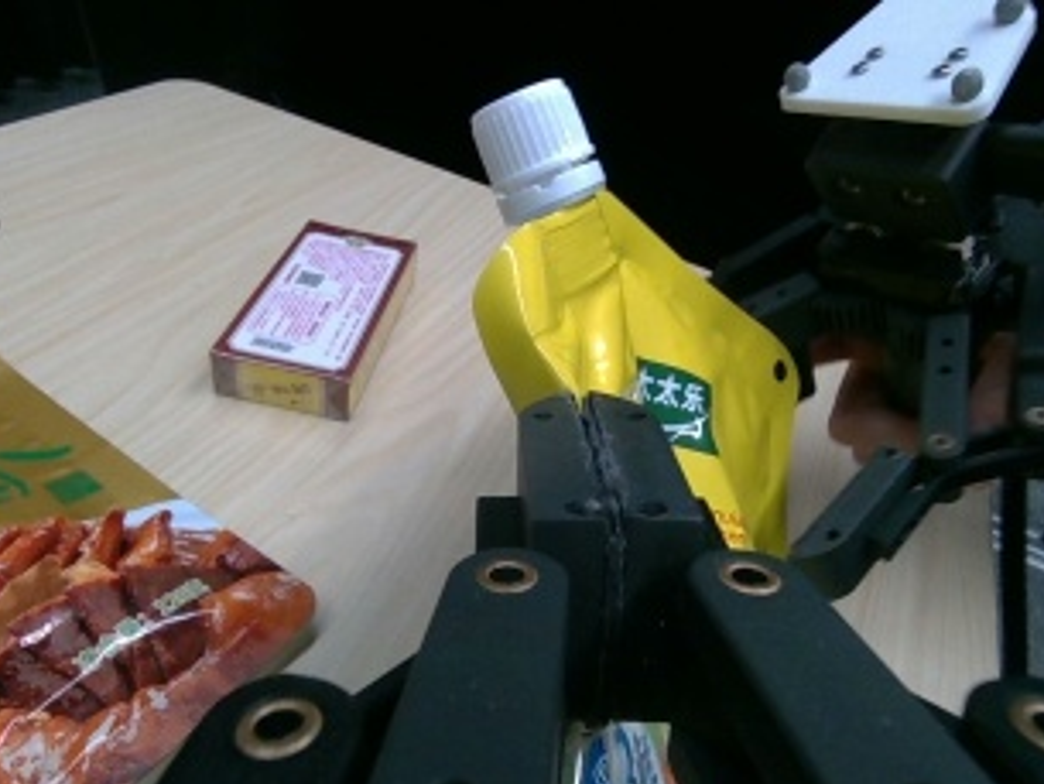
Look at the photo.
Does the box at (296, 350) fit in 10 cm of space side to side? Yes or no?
Yes.

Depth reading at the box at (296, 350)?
It's 31.0 cm away.

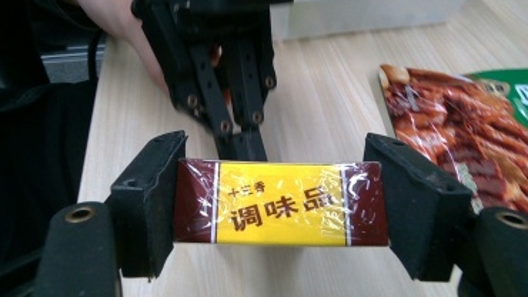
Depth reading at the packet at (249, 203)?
It's 8.4 cm away.

